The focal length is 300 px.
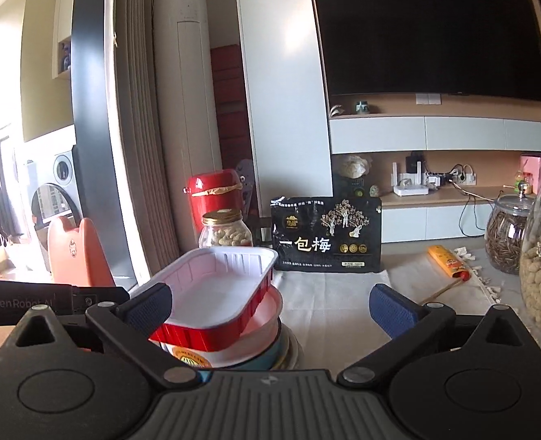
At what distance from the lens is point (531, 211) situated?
1.204ft

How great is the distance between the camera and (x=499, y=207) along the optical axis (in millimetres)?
516

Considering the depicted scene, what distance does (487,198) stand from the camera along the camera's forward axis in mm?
1594

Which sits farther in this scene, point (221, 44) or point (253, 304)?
point (221, 44)

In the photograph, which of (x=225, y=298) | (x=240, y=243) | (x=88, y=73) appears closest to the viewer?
(x=225, y=298)

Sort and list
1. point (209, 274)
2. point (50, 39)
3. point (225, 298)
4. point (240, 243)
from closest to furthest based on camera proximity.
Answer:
point (225, 298) → point (209, 274) → point (240, 243) → point (50, 39)

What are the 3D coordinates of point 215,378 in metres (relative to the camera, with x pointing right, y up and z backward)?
(-0.011, -0.033, -0.056)

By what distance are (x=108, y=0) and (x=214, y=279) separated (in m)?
1.615

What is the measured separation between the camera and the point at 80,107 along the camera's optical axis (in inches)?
55.52

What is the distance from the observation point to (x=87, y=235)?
2.256 feet

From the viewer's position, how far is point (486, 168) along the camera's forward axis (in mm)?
1769

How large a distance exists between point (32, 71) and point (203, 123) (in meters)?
1.582

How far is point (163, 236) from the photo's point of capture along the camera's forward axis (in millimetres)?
1679

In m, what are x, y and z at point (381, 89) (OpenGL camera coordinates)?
(0.674, 0.789, -1.638)

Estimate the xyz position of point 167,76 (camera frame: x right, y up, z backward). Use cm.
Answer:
(-59.8, 83.3, -155.7)

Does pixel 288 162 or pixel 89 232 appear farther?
pixel 288 162

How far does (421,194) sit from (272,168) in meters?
0.988

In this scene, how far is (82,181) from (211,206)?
0.859m

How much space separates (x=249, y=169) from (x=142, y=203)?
734 millimetres

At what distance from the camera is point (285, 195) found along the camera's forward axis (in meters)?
1.814

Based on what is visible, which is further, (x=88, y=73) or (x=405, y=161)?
(x=405, y=161)

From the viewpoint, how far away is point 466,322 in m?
0.076

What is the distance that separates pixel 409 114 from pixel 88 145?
1857mm
